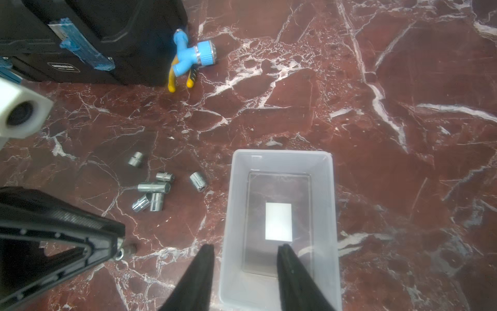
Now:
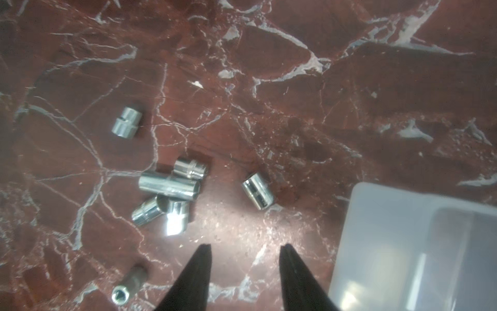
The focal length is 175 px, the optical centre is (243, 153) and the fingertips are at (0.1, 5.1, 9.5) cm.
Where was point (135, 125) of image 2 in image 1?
[140, 160]
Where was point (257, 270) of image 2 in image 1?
[201, 233]
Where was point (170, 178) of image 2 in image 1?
[154, 183]
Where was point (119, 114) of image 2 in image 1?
[133, 155]
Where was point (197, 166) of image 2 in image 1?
[167, 174]
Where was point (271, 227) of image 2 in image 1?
[208, 204]
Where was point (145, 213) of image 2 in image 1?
[139, 203]
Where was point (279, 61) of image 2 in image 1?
[209, 122]
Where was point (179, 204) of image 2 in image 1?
[157, 195]
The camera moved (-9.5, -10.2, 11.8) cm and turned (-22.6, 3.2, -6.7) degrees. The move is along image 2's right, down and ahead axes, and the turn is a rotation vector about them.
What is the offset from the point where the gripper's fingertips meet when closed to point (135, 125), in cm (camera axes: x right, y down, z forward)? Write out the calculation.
Same point in image 1: (140, 160)
Lens distortion: small
Without the rotation = (140, 160) rotated by (22.6, -3.2, 6.7) degrees = (121, 72)
Shift in y = 72 - 125 = -53 px
Pixels from centre = 72 - 153 = -81 px
Depth = (focal length × move down - pixels from centre × move ahead) / shift = (175 × (-10.2) - (-81) × 11.8) / (-53) = (-1785 - (-955.8)) / (-53) = -829.2 / (-53) = 15.6 cm
Right of the camera ≈ -9.7 cm
Down from the camera ≈ -2.3 cm
From the fingertips = (right, down, depth) - fingertips = (-9.7, -2.3, 15.6) - (0.1, 5.1, 9.5) = (-9.8, -7.4, 6.1) cm
Between the fingers? no
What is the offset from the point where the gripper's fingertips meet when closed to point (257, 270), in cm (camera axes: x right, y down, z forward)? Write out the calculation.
Same point in image 1: (201, 233)
Lens distortion: small
Without the rotation = (201, 233) rotated by (22.6, -3.2, 6.7) degrees = (190, 154)
Shift in y = 154 - 270 = -116 px
Pixels from centre = 154 - 153 = 1 px
Depth = (focal length × move down - pixels from centre × move ahead) / shift = (175 × (-10.2) - 1 × 11.8) / (-116) = (-1785 - 11.8) / (-116) = -1796.8 / (-116) = 15.5 cm
Right of the camera ≈ 1.2 cm
Down from the camera ≈ 9.7 cm
From the fingertips = (right, down, depth) - fingertips = (1.2, 9.7, 15.5) - (0.1, 5.1, 9.5) = (1.1, 4.6, 6.0) cm
Between the fingers? no
